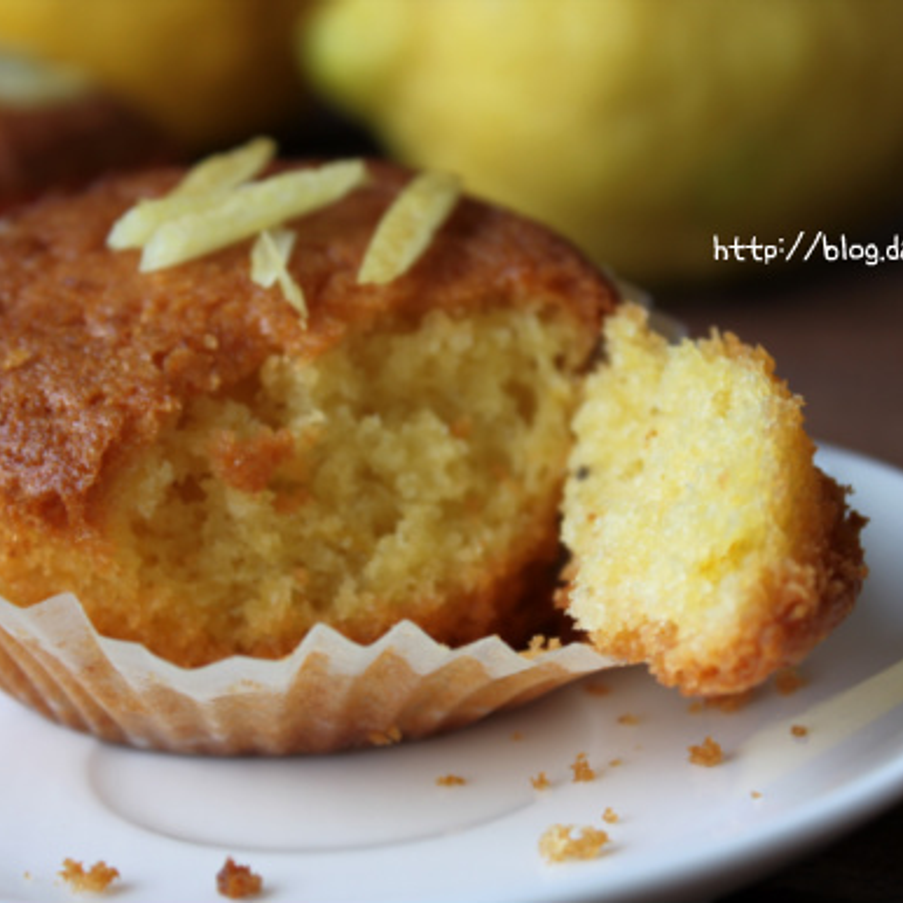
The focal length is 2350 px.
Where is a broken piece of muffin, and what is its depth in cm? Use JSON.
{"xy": [702, 515], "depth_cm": 19.5}
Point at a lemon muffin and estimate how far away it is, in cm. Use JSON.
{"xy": [242, 422], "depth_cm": 21.3}
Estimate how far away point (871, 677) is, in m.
0.210
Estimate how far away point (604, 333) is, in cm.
22.7
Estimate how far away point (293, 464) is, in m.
0.214
